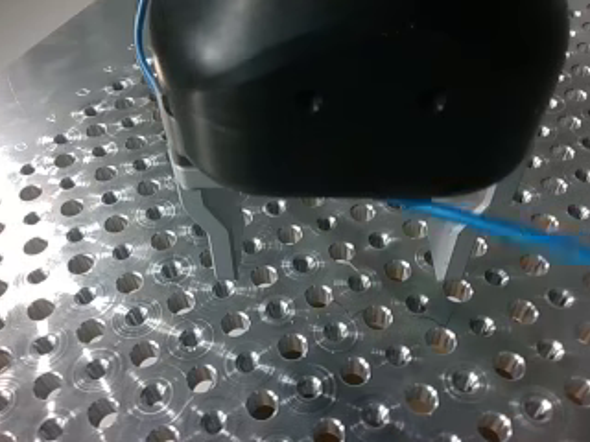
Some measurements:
In this image, the depth of the surface at column 351, row 398 is roughly 158 mm.
The photo places the surface at column 50, row 52 at a depth of 283 mm.
Measured point to point, the surface at column 404, row 238 and the surface at column 495, row 417 are 66 mm apart.
From where the picture was taken, the surface at column 404, row 238 is about 196 mm away.
In the comparison between the surface at column 495, row 417 and the surface at column 120, row 150, the closer to the camera is the surface at column 495, row 417.
The surface at column 135, row 299 lies at roughly 183 mm from the camera.
The photo places the surface at column 583, row 192 at a depth of 207 mm.
